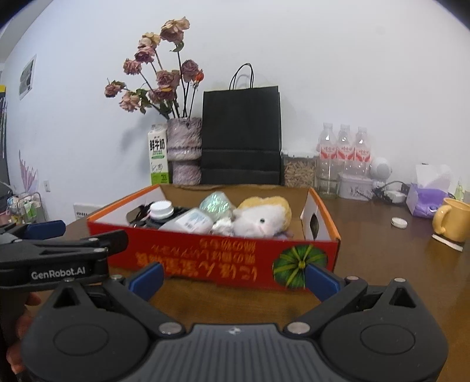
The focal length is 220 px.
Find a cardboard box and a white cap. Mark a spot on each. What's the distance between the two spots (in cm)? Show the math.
Cardboard box: pixel (237, 261), depth: about 23.6 cm
White cap: pixel (160, 210), depth: about 35.2 cm
Gap across the image: about 14.0 cm
Depth gap = 35.2 - 23.6 = 11.6 cm
Total distance = sqrt(gap across the image^2 + depth gap^2) = sqrt(14.0^2 + 11.6^2) = 18.2 cm
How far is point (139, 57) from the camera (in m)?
0.494
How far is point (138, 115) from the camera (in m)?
0.844
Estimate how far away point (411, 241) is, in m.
0.329
